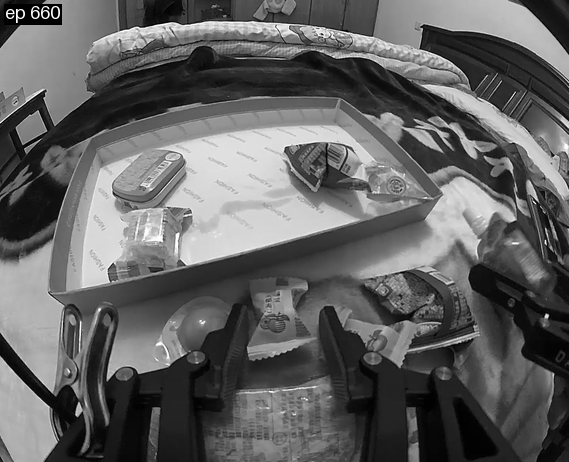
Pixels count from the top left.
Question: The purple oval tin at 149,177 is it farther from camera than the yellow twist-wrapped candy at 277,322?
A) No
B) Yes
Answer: B)

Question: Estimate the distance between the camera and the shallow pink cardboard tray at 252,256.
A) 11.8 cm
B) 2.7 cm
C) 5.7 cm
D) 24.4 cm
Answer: A)

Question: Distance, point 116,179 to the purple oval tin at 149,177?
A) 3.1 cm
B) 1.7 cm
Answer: A)

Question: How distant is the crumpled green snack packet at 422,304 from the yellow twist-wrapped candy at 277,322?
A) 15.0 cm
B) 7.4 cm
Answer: B)

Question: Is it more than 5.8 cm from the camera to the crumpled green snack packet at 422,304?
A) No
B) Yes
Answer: B)

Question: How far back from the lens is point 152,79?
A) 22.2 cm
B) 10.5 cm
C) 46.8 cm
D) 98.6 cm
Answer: C)

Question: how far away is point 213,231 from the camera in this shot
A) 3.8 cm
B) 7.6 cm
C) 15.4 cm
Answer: C)

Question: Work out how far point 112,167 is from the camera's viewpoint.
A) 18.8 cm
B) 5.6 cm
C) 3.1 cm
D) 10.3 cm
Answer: A)

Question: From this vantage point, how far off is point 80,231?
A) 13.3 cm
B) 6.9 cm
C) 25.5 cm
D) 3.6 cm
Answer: A)

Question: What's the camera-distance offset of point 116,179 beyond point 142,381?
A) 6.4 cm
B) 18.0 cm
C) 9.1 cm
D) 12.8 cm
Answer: C)

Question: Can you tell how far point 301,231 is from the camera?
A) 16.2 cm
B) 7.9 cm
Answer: A)

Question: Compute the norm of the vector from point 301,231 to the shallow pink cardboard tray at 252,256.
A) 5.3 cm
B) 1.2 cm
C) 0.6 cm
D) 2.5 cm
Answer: A)

